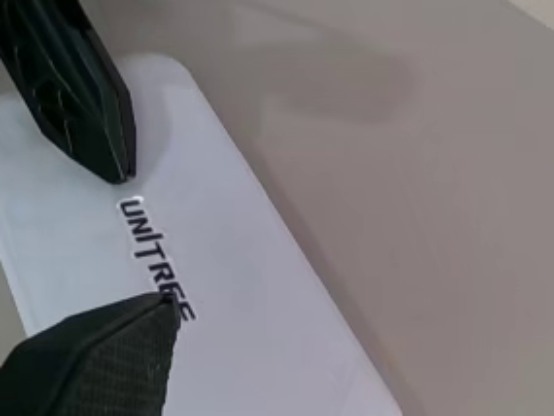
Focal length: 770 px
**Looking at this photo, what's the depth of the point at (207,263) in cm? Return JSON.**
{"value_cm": 27.0}

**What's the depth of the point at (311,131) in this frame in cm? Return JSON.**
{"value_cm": 32.6}

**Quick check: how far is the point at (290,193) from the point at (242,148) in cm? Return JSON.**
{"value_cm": 3.1}

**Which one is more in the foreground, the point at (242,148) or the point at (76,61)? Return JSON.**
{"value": "point at (76,61)"}

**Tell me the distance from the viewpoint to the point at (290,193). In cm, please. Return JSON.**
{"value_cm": 30.4}

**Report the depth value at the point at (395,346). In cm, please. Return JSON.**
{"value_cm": 25.8}

